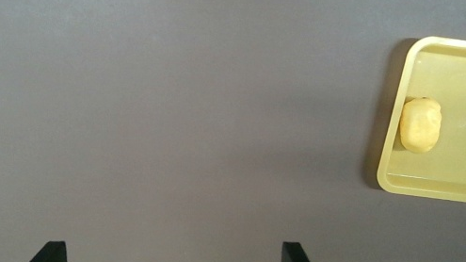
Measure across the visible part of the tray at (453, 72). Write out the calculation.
Physical size ≈ 25.6 cm
Edge pixels: (435, 197), (454, 40)
Size in the image = √((454 - 435)² + (197 - 40)²) = 158 px
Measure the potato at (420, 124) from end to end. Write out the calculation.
Physical size ≈ 8.4 cm
Edge pixels: (420, 98), (420, 152)
Size in the image = 152 - 98 = 54 px
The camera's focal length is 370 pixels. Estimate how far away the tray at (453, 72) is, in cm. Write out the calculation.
Depth = focal length · physical size / size in the image = 370 · 25.6 / 158 = 59.9 cm
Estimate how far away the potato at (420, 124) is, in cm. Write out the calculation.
Depth = focal length · physical size / size in the image = 370 · 8.4 / 54 = 57.6 cm
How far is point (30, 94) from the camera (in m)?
0.617
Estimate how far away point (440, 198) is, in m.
0.606
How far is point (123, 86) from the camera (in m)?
0.609
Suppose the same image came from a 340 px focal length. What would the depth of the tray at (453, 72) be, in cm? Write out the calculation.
Depth = focal length · physical size / size in the image = 340 · 25.6 / 158 = 55.1 cm
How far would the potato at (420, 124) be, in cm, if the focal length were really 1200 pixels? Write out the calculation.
Depth = focal length · physical size / size in the image = 1200 · 8.4 / 54 = 186.7 cm
